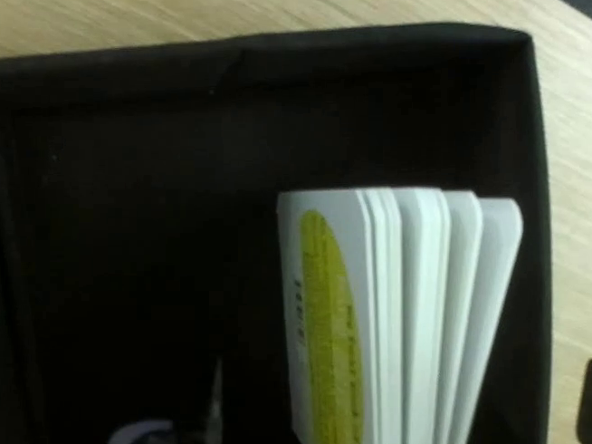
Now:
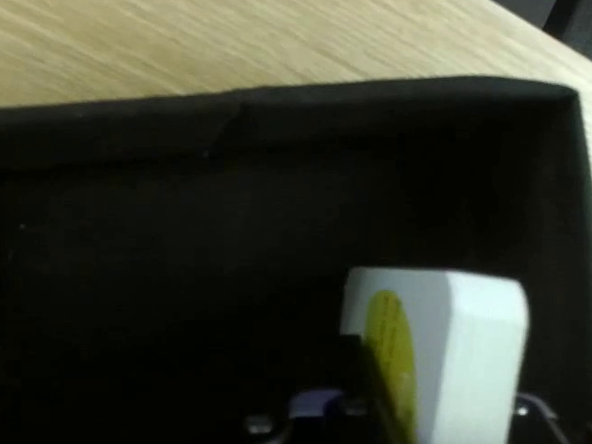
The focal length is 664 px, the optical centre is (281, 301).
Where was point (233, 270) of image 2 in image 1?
[236, 196]
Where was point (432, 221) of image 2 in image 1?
[413, 152]
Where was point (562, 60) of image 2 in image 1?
[536, 1]
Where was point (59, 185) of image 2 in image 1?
[83, 120]
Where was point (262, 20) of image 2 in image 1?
out of view
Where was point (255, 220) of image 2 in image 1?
[256, 151]
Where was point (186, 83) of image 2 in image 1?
[193, 27]
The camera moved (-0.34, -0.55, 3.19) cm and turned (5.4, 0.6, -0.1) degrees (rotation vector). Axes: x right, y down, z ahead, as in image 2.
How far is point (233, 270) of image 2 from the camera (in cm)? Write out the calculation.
In image 1: (236, 196)
Lens distortion: small
Without the rotation = (236, 196) rotated by (-5.4, -0.6, 0.1) degrees = (230, 259)
Disparity in y = 259 − 270 = -11 px
Pixels from centre = 259 − 301 = -42 px
Depth = (focal length × move down − pixels from centre × move ahead) ÷ disparity = (664 × (-0.55) − (-42) × 3.19) ÷ (-11) = (-365.2 − (-133.98)) ÷ (-11) = -231.22 ÷ (-11) = 21.0 cm
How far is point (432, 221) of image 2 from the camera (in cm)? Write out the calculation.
In image 1: (413, 152)
Lens distortion: small
Without the rotation = (413, 152) rotated by (-5.4, -0.6, 0.1) degrees = (404, 217)
Disparity in x = 404 − 432 = -28 px
Pixels from centre = 404 − 281 = 123 px
Depth = (focal length × move right − pixels from centre × move ahead) ÷ disparity = (664 × (-0.34) − 123 × 3.19) ÷ (-28) = (-225.76 − 392.37) ÷ (-28) = -618.13 ÷ (-28) = 22.1 cm
